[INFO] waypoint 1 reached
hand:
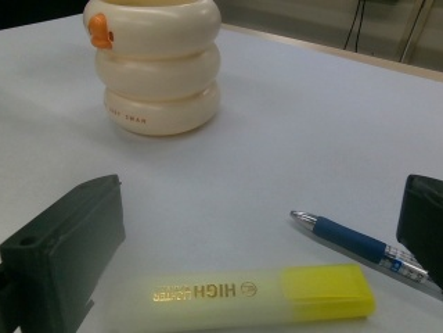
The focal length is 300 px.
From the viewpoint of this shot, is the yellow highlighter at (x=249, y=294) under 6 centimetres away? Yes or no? No.
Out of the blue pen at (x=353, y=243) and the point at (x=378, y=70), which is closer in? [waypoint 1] Looks like the blue pen at (x=353, y=243).
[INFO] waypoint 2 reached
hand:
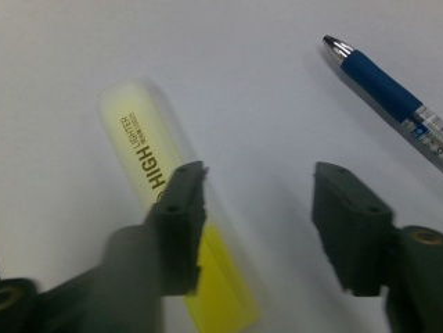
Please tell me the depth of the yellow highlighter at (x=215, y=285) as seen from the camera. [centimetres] Somewhere near 11.7 centimetres.
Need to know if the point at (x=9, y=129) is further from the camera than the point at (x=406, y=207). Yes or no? Yes.
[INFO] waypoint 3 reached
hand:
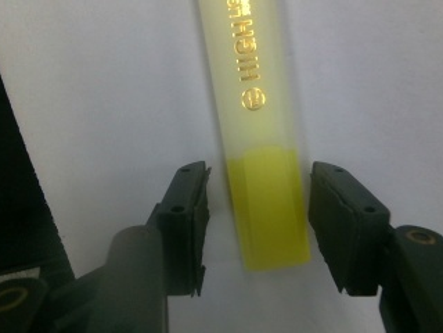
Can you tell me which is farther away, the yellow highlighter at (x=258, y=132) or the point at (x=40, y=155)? The point at (x=40, y=155), I'd say.
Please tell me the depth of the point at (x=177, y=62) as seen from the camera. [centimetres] I'd say 11.1 centimetres.
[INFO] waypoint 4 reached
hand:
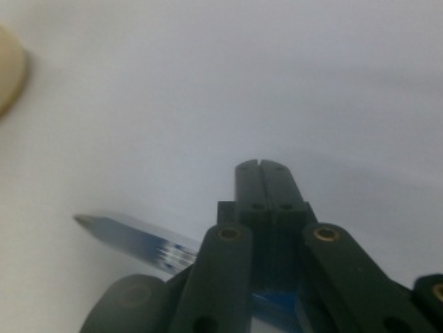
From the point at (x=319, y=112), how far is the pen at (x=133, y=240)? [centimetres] The distance is about 11.9 centimetres.
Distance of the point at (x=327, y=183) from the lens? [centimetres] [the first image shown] It's about 21.2 centimetres away.
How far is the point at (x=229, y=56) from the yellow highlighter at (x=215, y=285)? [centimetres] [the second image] They're about 11.0 centimetres apart.
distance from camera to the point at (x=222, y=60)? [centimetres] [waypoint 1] Estimated at 39.3 centimetres.
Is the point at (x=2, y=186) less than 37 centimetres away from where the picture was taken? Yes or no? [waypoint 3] Yes.
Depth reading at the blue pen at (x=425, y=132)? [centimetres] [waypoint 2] Estimated at 12.4 centimetres.
